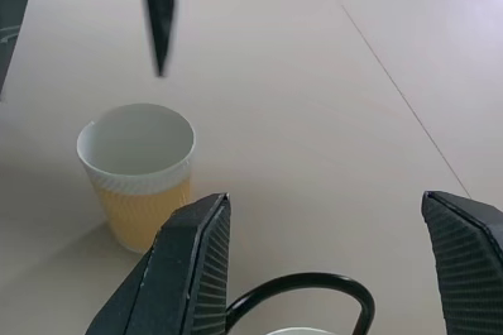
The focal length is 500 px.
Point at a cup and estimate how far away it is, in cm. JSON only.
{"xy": [135, 151], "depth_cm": 35.1}
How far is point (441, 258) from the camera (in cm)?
9.5
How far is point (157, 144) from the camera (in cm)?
35.0
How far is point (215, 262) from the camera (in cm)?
8.1
